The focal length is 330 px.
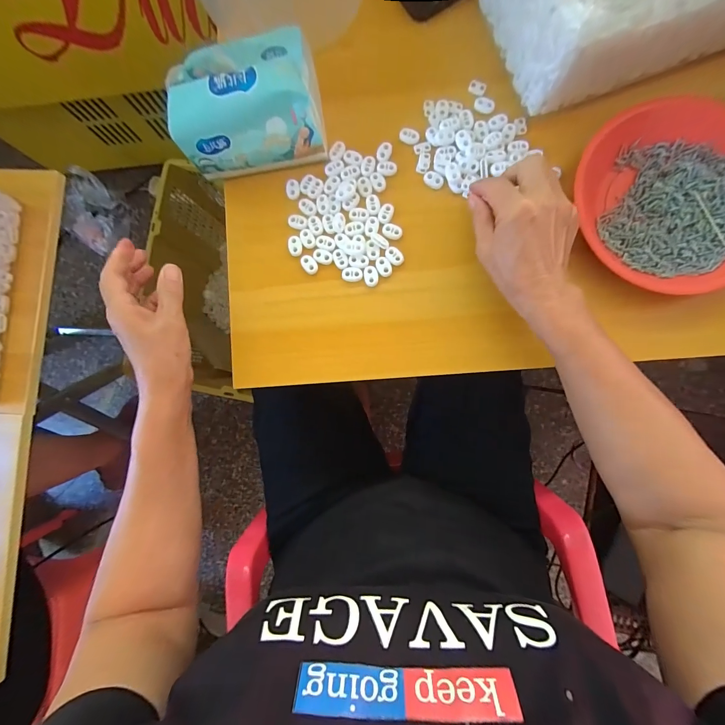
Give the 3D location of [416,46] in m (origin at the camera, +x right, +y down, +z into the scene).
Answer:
(0.063, -0.367, 0.378)

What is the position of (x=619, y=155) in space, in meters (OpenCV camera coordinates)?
(0.275, -0.222, 0.348)

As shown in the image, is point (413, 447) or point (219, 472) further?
point (219, 472)

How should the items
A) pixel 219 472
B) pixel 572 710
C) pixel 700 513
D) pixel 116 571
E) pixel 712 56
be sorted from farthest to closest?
pixel 219 472
pixel 712 56
pixel 116 571
pixel 700 513
pixel 572 710

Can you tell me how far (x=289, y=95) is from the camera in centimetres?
30.4

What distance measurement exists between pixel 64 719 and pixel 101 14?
827mm

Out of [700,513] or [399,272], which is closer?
[700,513]

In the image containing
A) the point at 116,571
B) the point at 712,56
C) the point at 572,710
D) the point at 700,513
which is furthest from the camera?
the point at 712,56

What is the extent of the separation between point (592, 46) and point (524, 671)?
44.5cm

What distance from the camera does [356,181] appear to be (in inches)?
14.27

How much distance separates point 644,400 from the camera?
0.270 m

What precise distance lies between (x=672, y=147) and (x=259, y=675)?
57.1 cm

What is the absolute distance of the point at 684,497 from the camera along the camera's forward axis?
248mm

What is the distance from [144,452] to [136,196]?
3.177ft

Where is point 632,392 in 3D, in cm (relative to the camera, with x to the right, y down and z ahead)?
(22.5, 2.5, 27.2)

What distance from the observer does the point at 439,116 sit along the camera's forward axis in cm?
36.0

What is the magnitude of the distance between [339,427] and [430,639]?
1.018 ft

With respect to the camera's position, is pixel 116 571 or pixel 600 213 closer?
pixel 116 571

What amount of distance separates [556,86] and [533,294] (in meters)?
0.202

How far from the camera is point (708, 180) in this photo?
1.070ft

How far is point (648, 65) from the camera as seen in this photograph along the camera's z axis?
318mm

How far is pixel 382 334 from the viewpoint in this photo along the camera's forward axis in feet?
1.179

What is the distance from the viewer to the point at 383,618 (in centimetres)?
19.6
